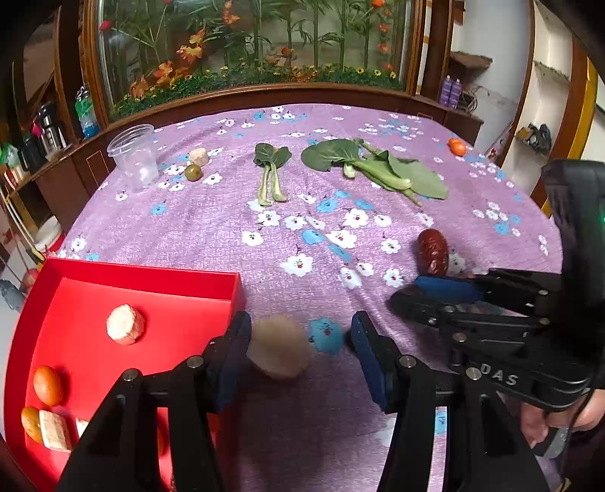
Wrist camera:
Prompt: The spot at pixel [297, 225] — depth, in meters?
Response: Around 0.216m.

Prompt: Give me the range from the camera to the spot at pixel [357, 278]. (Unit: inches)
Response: Around 6.5in.

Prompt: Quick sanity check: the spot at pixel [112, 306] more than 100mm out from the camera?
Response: Yes.

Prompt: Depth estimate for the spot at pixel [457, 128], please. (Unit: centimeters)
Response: Around 109.8cm.

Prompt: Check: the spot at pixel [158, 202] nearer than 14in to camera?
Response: Yes.

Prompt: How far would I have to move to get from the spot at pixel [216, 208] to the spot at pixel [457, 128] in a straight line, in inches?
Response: Around 63.1in.

